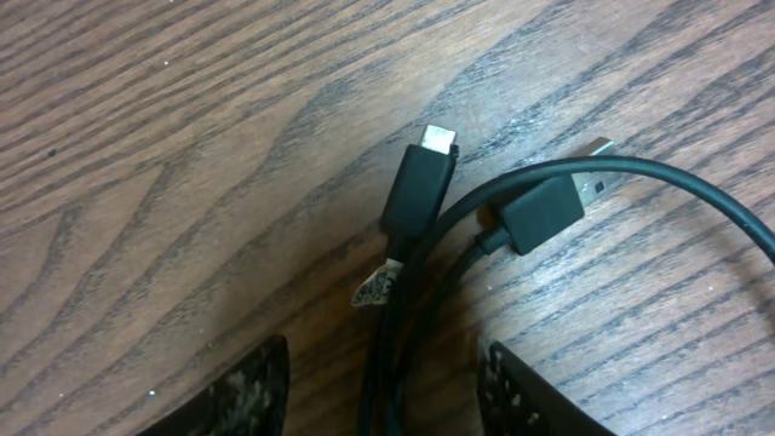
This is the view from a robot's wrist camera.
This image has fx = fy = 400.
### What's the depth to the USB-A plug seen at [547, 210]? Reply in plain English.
The USB-A plug seen at [547, 210] is at a depth of 3.6 inches.

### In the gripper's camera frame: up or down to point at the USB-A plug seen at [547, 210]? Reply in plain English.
To aim directly at the USB-A plug seen at [547, 210], the end effector must shift, in its own camera frame, up.

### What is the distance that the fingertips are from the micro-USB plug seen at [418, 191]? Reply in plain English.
The separation between the fingertips and the micro-USB plug seen at [418, 191] measures 1.6 inches.

